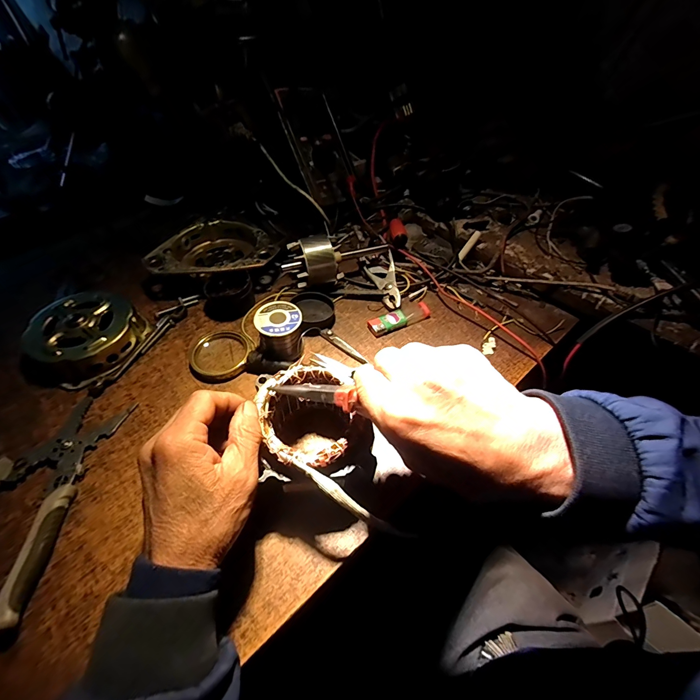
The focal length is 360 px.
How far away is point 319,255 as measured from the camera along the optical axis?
1.467 feet

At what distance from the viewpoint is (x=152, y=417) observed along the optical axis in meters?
0.367

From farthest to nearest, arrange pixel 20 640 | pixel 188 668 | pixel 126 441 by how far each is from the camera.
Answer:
1. pixel 126 441
2. pixel 20 640
3. pixel 188 668

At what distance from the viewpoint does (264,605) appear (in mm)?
273

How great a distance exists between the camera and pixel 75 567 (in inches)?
11.15

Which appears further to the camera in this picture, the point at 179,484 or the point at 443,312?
the point at 443,312

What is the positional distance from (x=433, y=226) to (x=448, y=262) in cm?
8.2

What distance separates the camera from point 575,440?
0.199 metres

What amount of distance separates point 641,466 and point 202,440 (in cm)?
27.0

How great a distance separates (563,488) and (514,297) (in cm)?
35.0

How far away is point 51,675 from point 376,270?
1.614 feet

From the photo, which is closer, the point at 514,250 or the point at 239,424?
the point at 239,424

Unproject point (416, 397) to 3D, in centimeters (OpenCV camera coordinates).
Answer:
(3.9, 2.8, 20.8)

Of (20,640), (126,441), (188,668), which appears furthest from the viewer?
(126,441)

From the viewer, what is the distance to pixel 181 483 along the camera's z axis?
0.228 metres

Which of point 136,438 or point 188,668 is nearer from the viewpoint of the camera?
point 188,668

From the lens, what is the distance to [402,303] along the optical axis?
0.485 meters

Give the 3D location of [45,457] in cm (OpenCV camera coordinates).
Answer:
(-28.2, 9.9, 32.9)

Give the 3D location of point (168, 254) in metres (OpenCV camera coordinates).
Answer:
(-0.243, -0.128, 0.474)

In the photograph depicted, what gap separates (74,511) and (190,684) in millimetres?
196

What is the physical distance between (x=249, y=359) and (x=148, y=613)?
0.793ft

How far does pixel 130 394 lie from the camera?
38.3 centimetres

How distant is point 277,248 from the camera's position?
48.3cm
